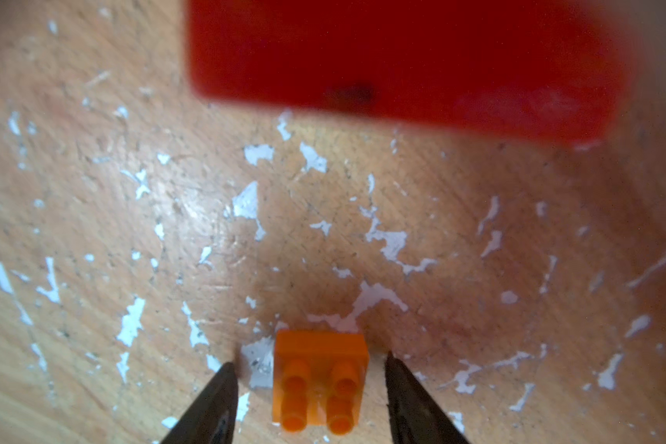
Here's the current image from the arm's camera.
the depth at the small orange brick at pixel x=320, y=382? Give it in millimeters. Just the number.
89
